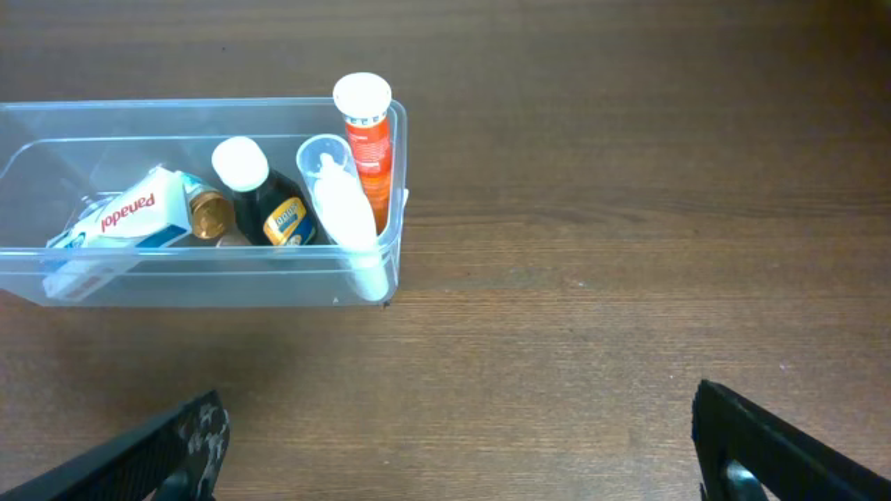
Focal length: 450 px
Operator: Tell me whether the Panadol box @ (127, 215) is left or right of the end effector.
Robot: left
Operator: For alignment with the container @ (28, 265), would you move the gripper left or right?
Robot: left
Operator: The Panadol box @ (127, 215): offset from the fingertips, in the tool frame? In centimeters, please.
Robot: 23.1 cm left, then 4.2 cm down, then 23.5 cm forward
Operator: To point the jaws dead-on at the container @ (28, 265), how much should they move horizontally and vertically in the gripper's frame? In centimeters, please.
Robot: 27.0 cm left, then 5.9 cm down
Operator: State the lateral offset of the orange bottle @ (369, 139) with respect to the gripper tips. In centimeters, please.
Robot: 4.7 cm left
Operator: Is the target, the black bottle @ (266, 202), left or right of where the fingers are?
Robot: left
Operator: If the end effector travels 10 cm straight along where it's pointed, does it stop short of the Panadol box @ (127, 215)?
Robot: yes
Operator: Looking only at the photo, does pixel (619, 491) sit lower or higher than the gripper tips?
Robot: lower
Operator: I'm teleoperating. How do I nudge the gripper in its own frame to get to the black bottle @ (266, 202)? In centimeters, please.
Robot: 12.3 cm left, then 2.9 cm down, then 22.5 cm forward
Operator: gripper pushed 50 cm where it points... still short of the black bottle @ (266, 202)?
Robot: no
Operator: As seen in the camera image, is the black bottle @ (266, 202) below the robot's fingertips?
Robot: no
